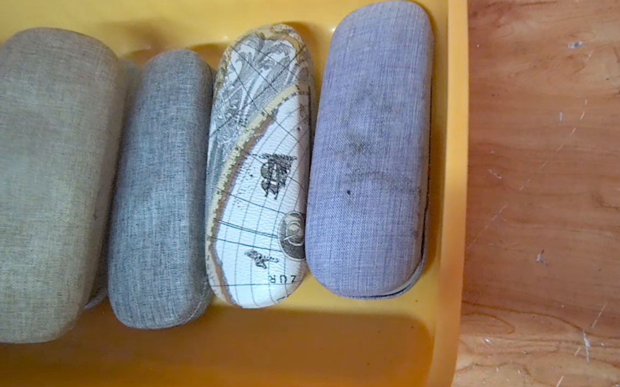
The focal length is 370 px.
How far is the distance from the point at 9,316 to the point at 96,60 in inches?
5.39

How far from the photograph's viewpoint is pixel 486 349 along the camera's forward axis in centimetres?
16.6

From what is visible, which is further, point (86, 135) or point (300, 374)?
point (86, 135)

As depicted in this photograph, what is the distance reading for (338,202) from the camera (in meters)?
0.182

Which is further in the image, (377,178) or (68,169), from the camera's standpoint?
(68,169)

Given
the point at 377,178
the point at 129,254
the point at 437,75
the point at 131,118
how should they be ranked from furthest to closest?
1. the point at 131,118
2. the point at 129,254
3. the point at 437,75
4. the point at 377,178

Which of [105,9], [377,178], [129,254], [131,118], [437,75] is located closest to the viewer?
[377,178]

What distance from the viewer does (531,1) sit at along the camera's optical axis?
213mm

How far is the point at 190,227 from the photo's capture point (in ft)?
0.704

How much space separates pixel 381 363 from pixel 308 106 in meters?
0.142

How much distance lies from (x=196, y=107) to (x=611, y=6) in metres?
0.246

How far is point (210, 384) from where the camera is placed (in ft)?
0.681

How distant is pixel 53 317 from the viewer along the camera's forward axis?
0.206 m

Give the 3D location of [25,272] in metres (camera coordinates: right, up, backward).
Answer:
(-0.136, -0.038, -0.208)

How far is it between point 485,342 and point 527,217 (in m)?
0.066

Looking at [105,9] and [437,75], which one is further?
[105,9]

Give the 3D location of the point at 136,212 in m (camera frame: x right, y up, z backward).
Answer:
(-0.093, -0.012, -0.226)

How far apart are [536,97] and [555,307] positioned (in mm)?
110

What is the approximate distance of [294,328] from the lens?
8.28 inches

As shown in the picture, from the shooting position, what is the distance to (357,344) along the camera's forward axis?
193 millimetres

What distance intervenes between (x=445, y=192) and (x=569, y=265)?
0.094 metres

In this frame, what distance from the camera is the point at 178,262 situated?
0.689 ft

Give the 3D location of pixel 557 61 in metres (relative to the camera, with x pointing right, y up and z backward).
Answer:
(0.142, 0.072, -0.195)
